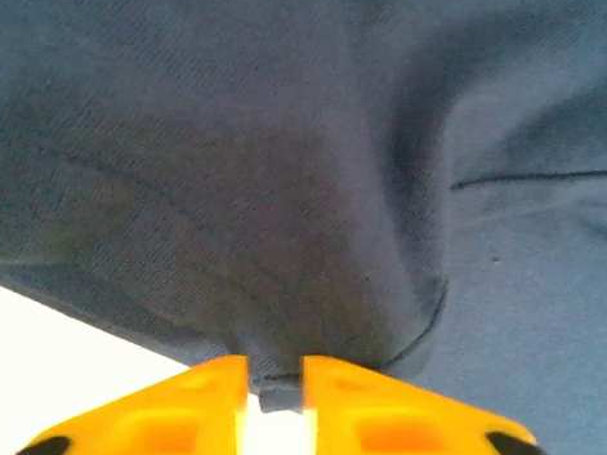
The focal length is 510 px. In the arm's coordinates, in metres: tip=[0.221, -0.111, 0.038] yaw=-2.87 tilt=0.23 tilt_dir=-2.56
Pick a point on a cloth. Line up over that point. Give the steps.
Cloth: pixel (250, 117)
Going straight down, the gripper lands at: (263, 346)
Error right in the picture ≈ -0.002 m
Error up in the picture ≈ 0.046 m
Picture right, in the arm's axes = (cos(yaw), sin(yaw)) = (cos(-2.87), sin(-2.87)) = (-0.963, -0.268)
Picture up, in the arm's axes = (-sin(yaw), cos(yaw)) = (0.268, -0.963)
Move = error right * picture right + error up * picture up = -0.002 * (-0.963, -0.268) + 0.046 * (0.268, -0.963) = (0.014, -0.044) m
Target = tip + move = (0.221, -0.111) + (0.014, -0.044) = (0.235, -0.155) m
Distance to move = sqrt(0.014^2 + (-0.044)^2) = 0.046 m
Lined up before the move (within 0.02 m)? 0.046 >= 0.02, so no
